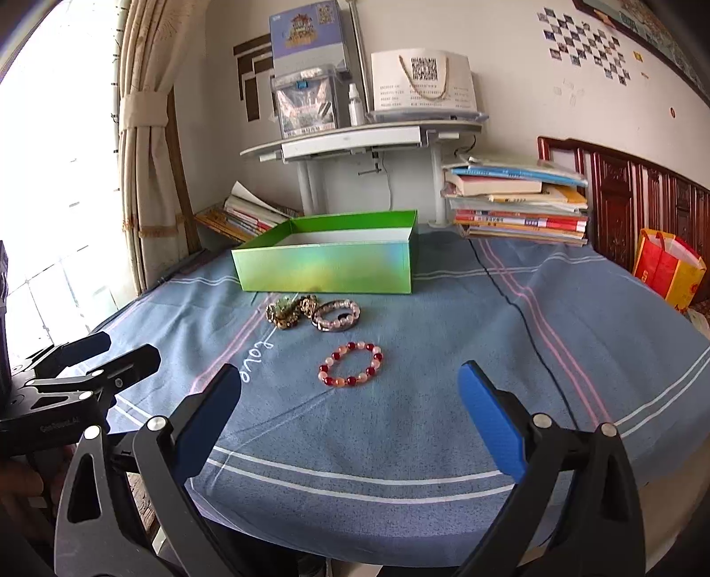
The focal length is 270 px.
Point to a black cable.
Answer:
(524, 319)

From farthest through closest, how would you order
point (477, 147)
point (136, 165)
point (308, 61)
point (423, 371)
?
point (477, 147) > point (308, 61) > point (136, 165) > point (423, 371)

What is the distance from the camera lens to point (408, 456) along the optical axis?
0.154 m

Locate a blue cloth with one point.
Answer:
(444, 355)

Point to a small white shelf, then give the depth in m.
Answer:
[355,138], 0.411 m

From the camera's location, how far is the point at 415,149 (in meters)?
0.639

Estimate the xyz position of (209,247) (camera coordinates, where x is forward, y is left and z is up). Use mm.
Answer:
(702, 404, 119)

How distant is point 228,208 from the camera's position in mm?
633

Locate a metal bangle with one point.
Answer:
(337,314)

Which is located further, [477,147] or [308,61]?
[477,147]

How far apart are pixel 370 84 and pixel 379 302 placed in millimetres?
546

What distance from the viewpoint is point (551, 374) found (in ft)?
0.606

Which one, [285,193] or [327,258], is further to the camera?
[285,193]

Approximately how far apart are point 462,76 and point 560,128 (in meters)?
0.370

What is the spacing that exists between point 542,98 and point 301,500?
3.185 ft

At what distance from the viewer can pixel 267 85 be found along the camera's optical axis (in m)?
0.616

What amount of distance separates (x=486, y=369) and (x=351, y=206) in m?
0.633

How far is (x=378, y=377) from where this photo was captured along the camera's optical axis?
0.228 m

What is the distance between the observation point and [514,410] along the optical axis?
0.228ft

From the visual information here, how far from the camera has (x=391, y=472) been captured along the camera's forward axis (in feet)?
0.476

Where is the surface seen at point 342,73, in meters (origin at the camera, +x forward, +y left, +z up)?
(0.522, 0.020, 0.530)
